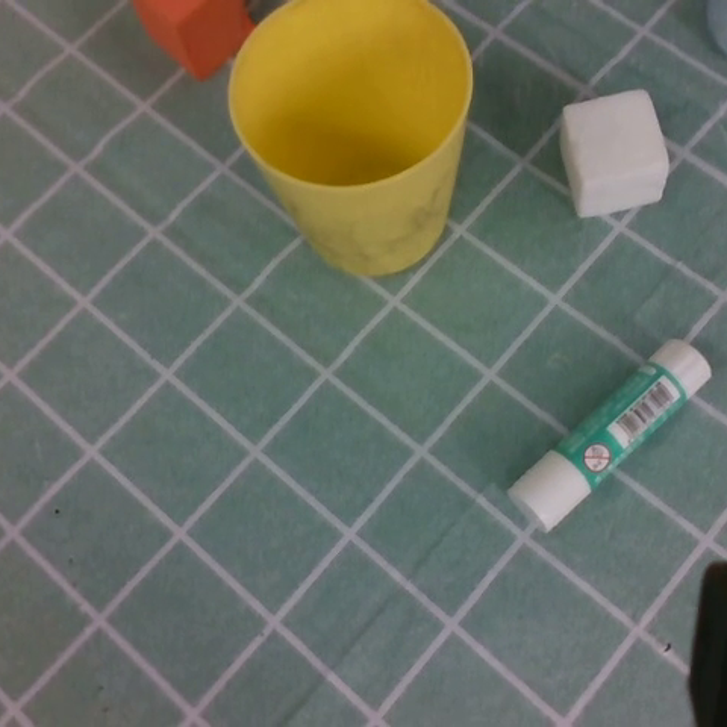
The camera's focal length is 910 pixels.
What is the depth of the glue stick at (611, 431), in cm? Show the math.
Actual size: about 8.4 cm
Opposite edges: (526, 513), (696, 351)
Apparent size = sqrt((696 - 526)^2 + (513 - 351)^2) = 235 px
Distance = focal length * actual size / apparent size = 910 * 8.4 / 235 = 32.5 cm
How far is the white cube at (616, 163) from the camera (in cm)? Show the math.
Actual size: about 4.4 cm
Opposite edges: (600, 98), (628, 209)
Apparent size = sqrt((628 - 600)^2 + (209 - 98)^2) = 114 px
Distance = focal length * actual size / apparent size = 910 * 4.4 / 114 = 35.1 cm
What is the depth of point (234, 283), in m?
0.370
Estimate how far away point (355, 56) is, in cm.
33.0
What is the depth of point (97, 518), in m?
0.342
